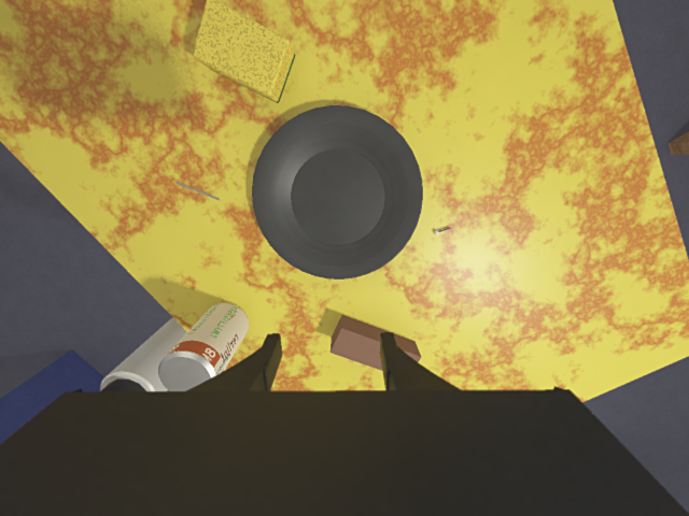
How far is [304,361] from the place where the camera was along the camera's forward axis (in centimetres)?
45.5

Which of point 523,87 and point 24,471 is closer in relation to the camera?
point 24,471

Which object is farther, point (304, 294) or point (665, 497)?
point (304, 294)

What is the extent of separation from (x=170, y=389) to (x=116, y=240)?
0.224 metres

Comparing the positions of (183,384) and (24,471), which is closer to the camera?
(24,471)

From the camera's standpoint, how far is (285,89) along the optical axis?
1.086 feet

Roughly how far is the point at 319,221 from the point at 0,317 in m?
1.907

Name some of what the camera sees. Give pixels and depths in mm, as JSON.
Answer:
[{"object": "can", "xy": [205, 348], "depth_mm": 323}, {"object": "plate", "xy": [337, 191], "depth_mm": 365}, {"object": "block", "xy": [365, 342], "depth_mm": 398}, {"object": "sponge", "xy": [243, 51], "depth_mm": 284}]

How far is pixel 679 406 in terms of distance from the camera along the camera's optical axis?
149.6cm

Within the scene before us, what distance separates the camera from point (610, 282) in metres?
0.408

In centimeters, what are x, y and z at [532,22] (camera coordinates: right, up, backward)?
(20.8, 26.1, -30.9)

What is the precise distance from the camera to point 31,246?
4.014 feet

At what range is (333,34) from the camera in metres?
0.314

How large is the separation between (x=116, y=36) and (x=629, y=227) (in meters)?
0.682

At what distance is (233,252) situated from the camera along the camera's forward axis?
1.299 feet

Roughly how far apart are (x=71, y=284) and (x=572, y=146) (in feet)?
5.954

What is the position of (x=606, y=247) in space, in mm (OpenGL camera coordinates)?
(367, 14, -392)

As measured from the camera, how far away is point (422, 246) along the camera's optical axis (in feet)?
1.287
